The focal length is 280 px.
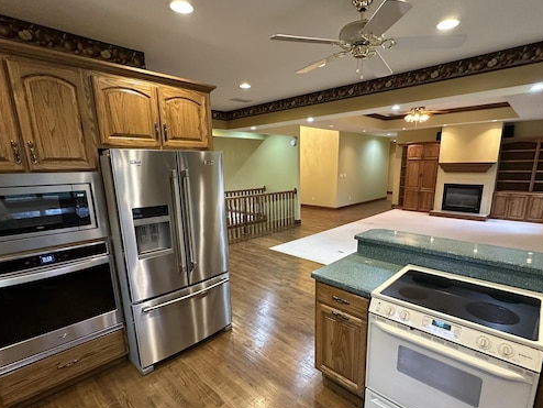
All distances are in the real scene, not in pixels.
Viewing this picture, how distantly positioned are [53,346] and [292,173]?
649cm

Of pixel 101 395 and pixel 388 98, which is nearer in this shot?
pixel 101 395

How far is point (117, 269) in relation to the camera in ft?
7.36

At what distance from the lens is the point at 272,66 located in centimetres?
350

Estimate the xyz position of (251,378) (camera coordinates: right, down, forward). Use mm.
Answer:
(-160, 1414, 2165)

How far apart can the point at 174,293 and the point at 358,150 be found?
9.17 meters

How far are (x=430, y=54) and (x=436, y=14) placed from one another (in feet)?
2.98

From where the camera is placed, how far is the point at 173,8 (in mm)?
2189

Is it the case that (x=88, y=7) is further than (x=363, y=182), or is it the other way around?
(x=363, y=182)

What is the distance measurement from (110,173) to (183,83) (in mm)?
989

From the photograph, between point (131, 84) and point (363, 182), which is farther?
point (363, 182)

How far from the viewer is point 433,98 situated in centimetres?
356

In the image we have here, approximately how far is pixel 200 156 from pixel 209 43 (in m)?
1.17

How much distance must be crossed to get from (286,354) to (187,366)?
86cm

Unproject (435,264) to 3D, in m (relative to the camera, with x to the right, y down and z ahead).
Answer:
(1.16, 0.43, 1.90)

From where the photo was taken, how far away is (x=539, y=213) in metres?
7.23

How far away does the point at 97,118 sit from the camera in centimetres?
215

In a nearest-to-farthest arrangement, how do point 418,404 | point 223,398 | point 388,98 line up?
point 418,404 < point 223,398 < point 388,98

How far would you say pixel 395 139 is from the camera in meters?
11.9

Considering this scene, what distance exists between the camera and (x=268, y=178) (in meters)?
8.63

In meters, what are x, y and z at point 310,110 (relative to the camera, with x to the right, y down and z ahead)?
(0.69, -1.58, 4.98)

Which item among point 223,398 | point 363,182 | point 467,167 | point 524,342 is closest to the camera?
point 524,342

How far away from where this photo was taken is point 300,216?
333 inches
